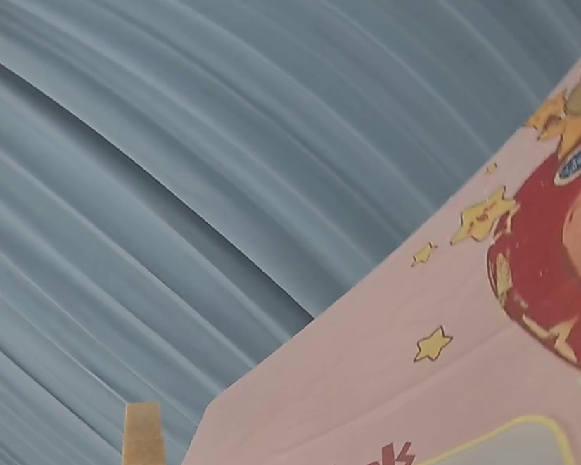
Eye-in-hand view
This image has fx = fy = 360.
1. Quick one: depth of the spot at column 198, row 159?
about 101.0 cm
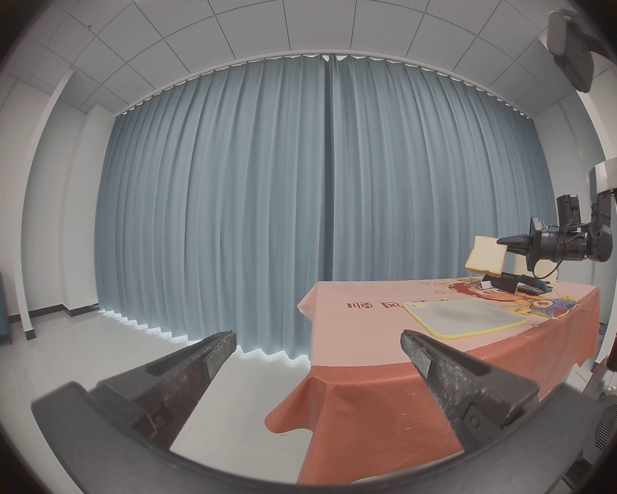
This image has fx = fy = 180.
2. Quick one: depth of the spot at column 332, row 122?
about 123.5 cm
